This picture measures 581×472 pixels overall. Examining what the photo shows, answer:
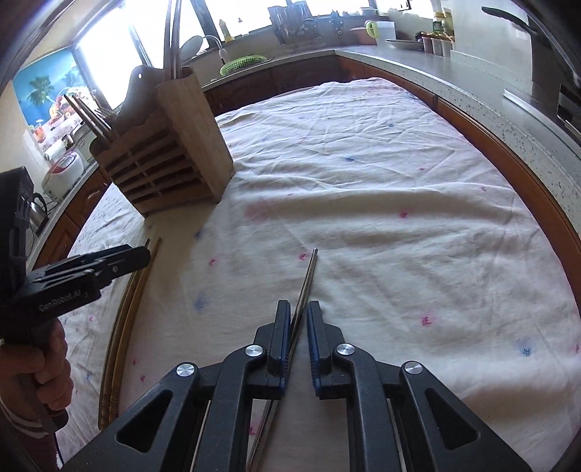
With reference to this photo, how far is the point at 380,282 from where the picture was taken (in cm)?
12.7

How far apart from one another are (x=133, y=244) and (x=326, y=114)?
1.069 ft

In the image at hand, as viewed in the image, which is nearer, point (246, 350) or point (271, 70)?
point (246, 350)

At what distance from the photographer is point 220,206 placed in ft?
0.711

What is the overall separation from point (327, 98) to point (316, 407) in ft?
1.444

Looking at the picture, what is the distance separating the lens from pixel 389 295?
0.121 metres

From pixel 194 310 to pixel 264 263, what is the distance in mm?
64

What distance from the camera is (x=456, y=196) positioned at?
5.69 inches

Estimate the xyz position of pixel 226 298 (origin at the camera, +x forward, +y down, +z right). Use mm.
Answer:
(149, 34, -48)

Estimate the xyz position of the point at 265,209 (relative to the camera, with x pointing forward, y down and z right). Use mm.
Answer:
(192, -35, -26)

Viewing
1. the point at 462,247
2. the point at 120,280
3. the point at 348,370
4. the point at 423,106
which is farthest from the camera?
the point at 423,106

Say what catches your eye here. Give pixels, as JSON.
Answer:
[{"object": "counter", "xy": [472, 84]}]

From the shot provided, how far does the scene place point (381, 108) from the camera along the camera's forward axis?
10.77 inches

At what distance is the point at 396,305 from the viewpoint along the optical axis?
116mm

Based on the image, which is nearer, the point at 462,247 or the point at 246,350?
the point at 246,350

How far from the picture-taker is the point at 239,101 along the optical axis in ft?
3.346

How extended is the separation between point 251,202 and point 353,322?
0.141 meters

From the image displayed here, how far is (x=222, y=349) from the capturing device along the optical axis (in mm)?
127
